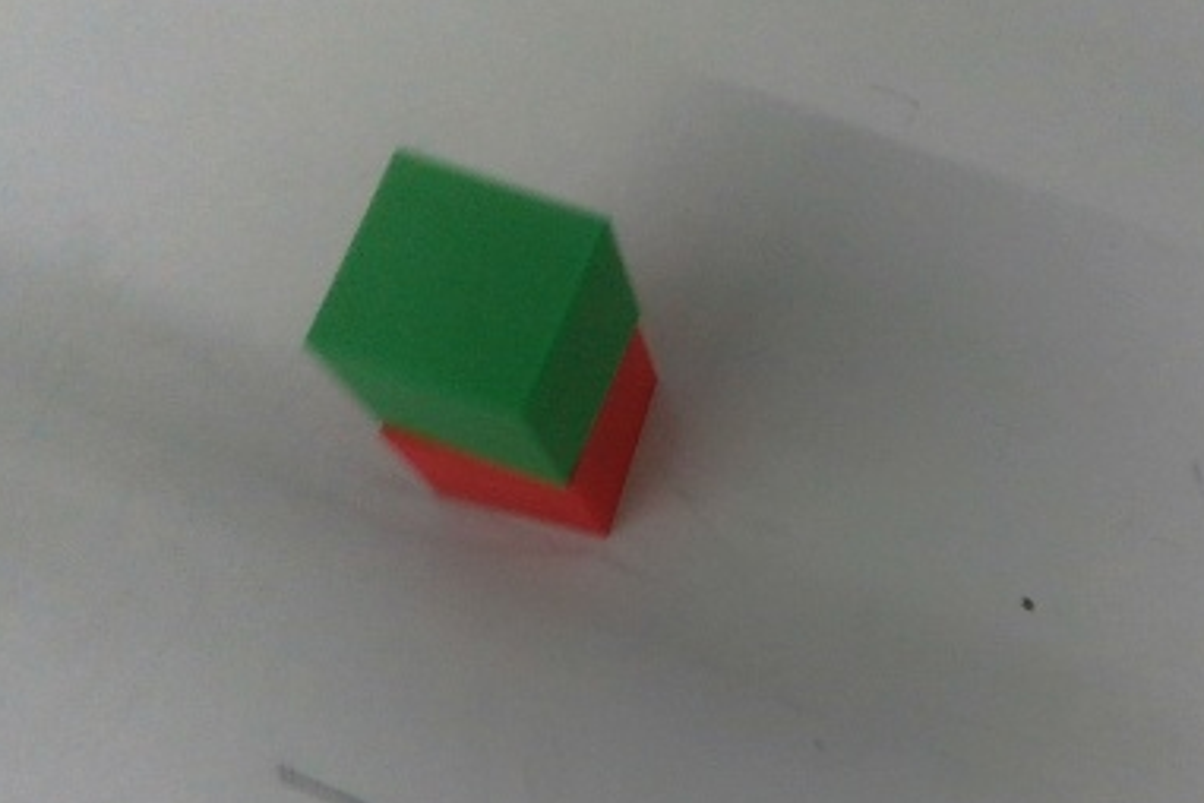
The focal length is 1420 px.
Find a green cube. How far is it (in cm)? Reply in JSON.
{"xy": [481, 311], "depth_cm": 30.0}
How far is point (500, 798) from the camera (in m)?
0.372
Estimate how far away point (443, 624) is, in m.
0.385
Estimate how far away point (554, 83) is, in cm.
43.0
